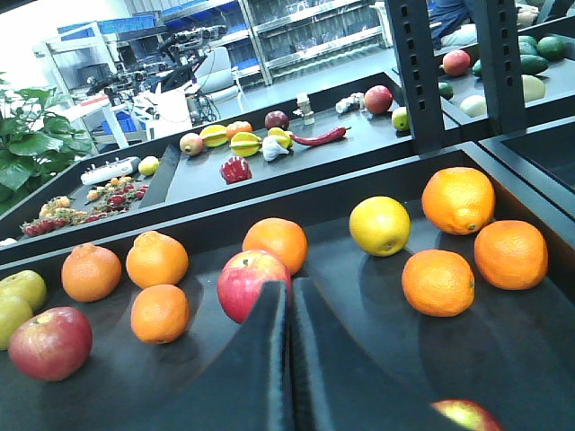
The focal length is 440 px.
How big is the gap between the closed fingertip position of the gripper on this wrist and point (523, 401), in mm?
345

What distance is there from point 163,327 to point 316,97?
107.7cm

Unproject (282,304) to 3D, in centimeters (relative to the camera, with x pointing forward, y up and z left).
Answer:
(10.2, -2.3, 0.1)

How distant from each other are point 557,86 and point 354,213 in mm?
739

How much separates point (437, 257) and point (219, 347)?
288mm

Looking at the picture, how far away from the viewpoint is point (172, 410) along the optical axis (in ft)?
0.209

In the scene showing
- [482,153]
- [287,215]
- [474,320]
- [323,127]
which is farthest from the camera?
[323,127]

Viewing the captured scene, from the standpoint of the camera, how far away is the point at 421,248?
2.056 feet

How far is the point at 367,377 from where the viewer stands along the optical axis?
2.93 inches

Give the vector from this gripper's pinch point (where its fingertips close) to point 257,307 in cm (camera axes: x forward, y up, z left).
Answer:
(-2.1, 0.7, 0.7)

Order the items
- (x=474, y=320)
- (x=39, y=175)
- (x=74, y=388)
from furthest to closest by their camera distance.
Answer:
(x=39, y=175)
(x=74, y=388)
(x=474, y=320)

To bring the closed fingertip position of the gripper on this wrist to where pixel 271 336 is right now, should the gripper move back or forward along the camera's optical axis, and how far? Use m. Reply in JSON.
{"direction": "back", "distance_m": 0.032}

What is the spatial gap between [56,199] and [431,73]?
3.798 ft

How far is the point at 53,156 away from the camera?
2.335 m

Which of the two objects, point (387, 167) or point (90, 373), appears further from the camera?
point (387, 167)

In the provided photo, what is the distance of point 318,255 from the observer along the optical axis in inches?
27.34

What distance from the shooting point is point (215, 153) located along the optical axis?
1.433 metres

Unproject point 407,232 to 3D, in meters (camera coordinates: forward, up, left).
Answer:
(0.610, -0.038, -0.161)

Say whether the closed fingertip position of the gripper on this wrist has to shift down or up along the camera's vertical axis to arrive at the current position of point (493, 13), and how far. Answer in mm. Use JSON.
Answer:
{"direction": "up", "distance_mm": 309}

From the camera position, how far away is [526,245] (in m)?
0.466

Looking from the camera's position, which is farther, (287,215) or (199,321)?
(287,215)

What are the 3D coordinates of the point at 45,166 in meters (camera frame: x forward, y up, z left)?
(2.292, 0.192, 1.228)

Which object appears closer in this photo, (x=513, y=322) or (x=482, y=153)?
(x=513, y=322)

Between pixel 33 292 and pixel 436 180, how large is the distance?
694 millimetres

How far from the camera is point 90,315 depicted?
74.1cm

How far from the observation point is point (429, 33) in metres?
0.699
